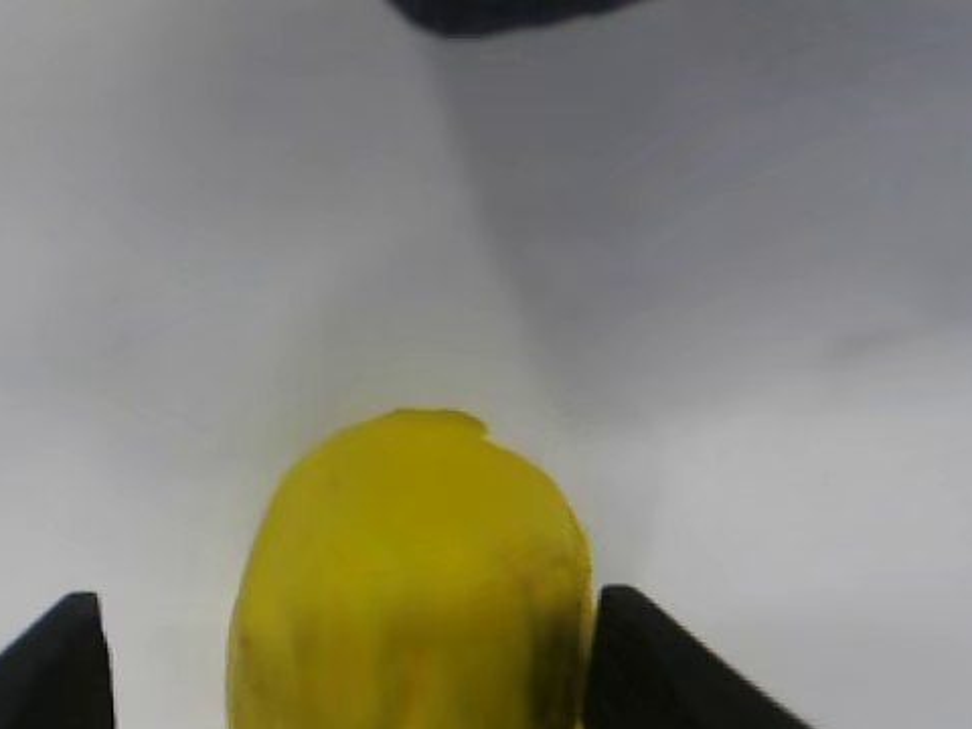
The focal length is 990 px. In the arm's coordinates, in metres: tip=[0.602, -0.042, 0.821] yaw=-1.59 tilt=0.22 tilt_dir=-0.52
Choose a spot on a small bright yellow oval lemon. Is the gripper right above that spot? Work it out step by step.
Small bright yellow oval lemon: at (406, 677)
Going straight down, the gripper lands at: (344, 657)
Error right in the image ~ 0.006 m
Error up in the image ~ 0.001 m
Image right, in the arm's axes = (cos(yaw), sin(yaw)) = (cos(-1.59), sin(-1.59)) = (-0.019, -1.000)
Image up, in the arm's axes = (-sin(yaw), cos(yaw)) = (1.000, -0.019)
Move = error right * image right + error up * image up = 0.006 * (-0.019, -1.000) + 0.001 * (1.000, -0.019) = (0.001, -0.006) m
New position = tip + move = (0.602, -0.042) + (0.001, -0.006) = (0.603, -0.048) m
Length of the move = sqrt(0.001**2 + (-0.006)**2) = 0.006 m
Lined up (within 0.02 m)? 0.006 < 0.02, so yes
